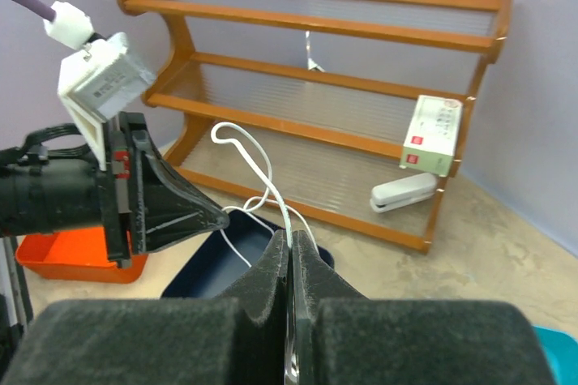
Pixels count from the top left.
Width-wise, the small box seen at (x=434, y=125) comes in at 56 mm.
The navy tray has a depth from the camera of 555 mm.
